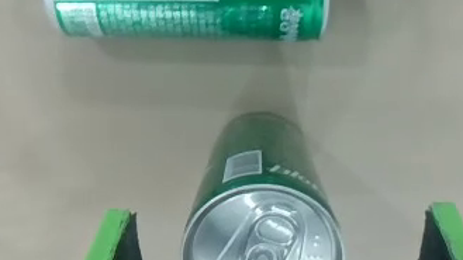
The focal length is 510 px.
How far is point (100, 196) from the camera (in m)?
0.284
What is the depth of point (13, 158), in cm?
28.2
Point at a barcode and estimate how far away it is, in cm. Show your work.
Pixel: (245, 163)
Edge pixels: (224, 169), (261, 160)
Size in the image = sqrt((261 - 224)^2 + (169 - 160)^2) = 38 px
Real size: about 1.3 cm
Distance = focal length * real size / size in the image = 510 * 1.3 / 38 = 17.4 cm
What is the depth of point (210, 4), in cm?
22.9
